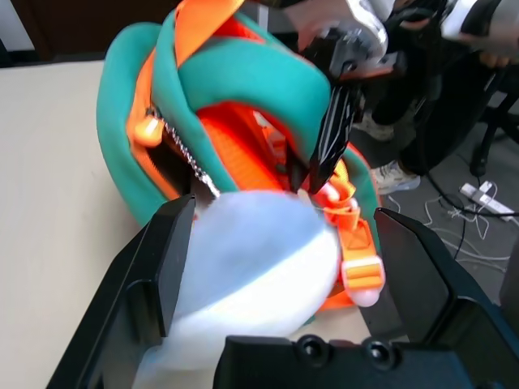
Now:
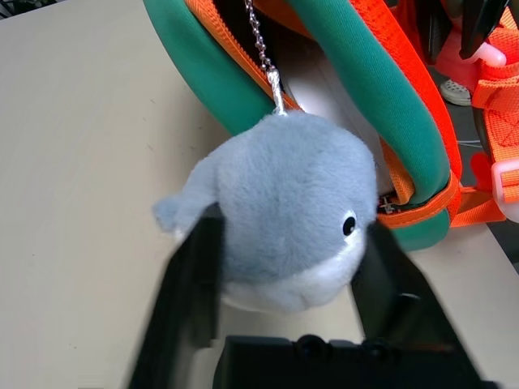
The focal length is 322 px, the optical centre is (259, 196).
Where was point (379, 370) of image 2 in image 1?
on the gripper
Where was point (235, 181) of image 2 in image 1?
hidden
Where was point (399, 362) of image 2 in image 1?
on the gripper
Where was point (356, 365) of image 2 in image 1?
on the gripper
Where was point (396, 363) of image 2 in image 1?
on the gripper
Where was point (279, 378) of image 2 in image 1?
on the gripper
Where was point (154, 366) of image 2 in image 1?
on the gripper
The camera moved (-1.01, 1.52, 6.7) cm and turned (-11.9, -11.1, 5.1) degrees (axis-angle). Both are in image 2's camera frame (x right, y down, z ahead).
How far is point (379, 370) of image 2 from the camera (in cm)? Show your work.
Same point in image 1: it moves with the camera, so can't triangulate
Depth ≈ 6.0 cm
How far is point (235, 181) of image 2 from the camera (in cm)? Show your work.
Same point in image 1: hidden, so can't triangulate
Depth ≈ 10.5 cm
